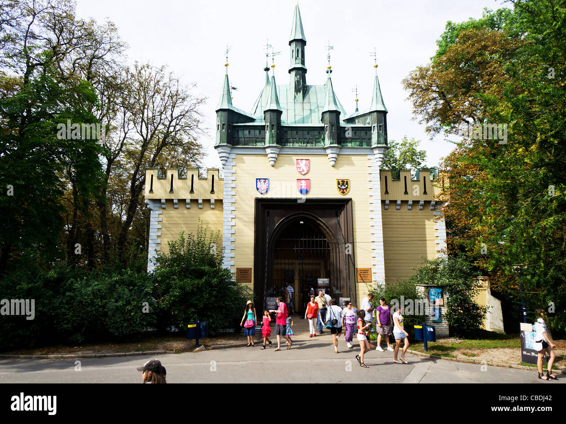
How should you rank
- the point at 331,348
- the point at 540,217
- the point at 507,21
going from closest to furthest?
the point at 540,217
the point at 331,348
the point at 507,21

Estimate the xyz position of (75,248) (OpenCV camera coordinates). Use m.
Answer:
(-11.83, 2.05, 20.32)

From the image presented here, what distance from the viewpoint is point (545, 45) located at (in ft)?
33.9

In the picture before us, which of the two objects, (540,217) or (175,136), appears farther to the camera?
(175,136)

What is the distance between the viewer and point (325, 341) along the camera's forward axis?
43.4 ft

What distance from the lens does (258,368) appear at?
957cm

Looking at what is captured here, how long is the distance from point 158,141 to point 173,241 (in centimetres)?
1192

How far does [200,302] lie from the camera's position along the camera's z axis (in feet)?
45.9

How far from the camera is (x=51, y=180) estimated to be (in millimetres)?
14146

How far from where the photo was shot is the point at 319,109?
20259 mm

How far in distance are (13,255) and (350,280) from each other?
1840cm

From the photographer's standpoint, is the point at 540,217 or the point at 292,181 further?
the point at 292,181

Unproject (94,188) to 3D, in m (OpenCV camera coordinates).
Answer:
(-8.67, -1.10, 16.38)

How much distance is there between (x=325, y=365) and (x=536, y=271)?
6.31 m

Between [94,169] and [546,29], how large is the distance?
17020mm

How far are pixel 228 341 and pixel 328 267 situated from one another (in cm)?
1150

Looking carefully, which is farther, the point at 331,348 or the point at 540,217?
the point at 331,348

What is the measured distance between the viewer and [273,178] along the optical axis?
18.0 meters

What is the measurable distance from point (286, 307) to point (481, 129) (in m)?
9.74

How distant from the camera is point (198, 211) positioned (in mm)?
19105

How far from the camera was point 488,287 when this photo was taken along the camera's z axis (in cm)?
1781

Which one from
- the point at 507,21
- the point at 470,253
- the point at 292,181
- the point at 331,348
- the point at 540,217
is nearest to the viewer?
the point at 540,217

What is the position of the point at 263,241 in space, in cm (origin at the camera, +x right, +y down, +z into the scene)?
(-99, 146, 1789)
